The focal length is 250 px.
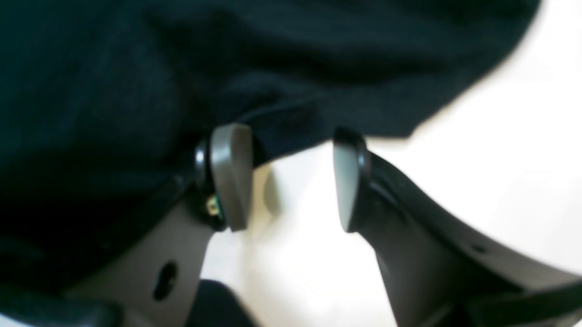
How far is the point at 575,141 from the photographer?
0.152 meters

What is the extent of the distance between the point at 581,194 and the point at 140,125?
0.867 ft

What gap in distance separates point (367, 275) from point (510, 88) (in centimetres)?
14.5

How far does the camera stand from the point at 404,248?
6.9cm

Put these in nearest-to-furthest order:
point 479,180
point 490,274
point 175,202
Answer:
point 490,274
point 175,202
point 479,180

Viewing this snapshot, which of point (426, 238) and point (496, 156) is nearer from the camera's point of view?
point (426, 238)

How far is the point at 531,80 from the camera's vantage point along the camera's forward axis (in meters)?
0.151

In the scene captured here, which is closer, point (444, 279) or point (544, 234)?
point (444, 279)

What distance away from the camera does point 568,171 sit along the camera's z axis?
0.152 metres

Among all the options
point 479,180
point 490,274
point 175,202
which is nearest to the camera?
point 490,274

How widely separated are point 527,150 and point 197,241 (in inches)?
7.58

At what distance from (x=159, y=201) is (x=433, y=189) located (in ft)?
0.474

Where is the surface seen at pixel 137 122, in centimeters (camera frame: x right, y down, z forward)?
(-8.3, -2.2, 13.3)

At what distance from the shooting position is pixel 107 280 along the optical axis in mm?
49

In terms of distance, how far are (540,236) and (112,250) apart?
8.49 inches

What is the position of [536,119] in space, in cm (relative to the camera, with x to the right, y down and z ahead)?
(15.1, -2.7, 15.2)

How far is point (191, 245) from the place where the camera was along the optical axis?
0.259 feet

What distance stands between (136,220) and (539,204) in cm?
21.0

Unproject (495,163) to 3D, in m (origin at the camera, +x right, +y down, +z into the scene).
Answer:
(0.124, 0.000, 0.150)

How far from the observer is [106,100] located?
0.127 metres

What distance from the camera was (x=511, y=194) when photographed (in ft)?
0.492

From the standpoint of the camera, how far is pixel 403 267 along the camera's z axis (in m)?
0.070

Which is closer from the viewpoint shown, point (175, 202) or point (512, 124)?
point (175, 202)
